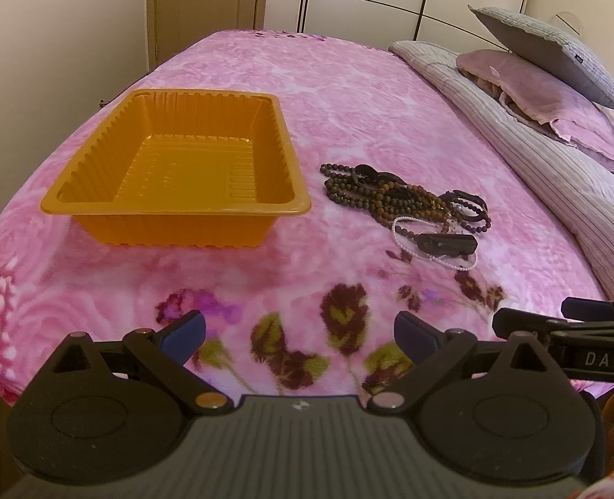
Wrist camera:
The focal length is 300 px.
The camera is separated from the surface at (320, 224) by 12 inches.
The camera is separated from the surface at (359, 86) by 27 inches.
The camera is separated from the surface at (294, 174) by 10 inches.
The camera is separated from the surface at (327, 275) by 10 inches.
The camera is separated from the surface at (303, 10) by 65 inches.
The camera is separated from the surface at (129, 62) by 61 inches.
